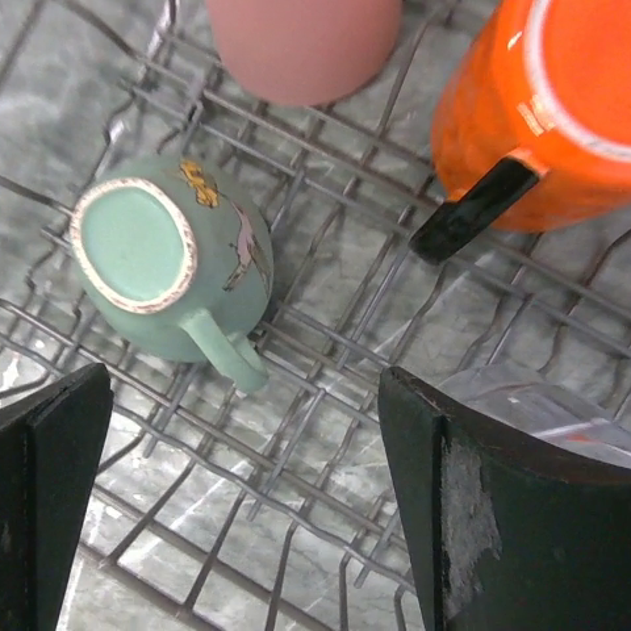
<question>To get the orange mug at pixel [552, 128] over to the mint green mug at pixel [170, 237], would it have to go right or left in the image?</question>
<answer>left</answer>
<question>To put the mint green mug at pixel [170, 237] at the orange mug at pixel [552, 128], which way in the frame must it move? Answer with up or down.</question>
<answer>up</answer>
